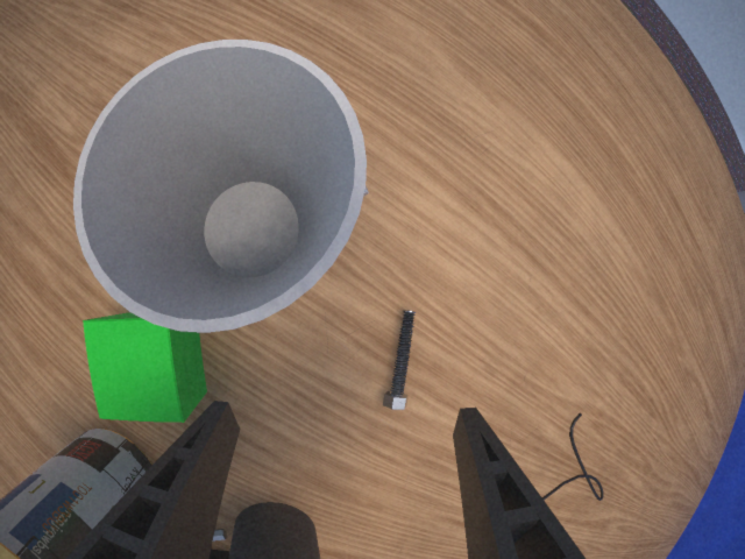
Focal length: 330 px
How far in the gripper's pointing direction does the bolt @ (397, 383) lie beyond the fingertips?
Approx. 7.2cm.

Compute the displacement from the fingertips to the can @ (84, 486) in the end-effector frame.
12.1cm left, 4.9cm down and 2.4cm back.

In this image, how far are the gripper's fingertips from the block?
Approx. 9.1cm.

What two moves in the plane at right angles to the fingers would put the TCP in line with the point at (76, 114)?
19.0cm left and 10.7cm up.

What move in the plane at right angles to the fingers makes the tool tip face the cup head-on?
7.1cm left and 4.6cm up.

